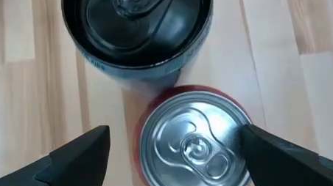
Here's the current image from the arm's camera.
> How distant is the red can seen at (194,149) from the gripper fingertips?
0.9 centimetres.
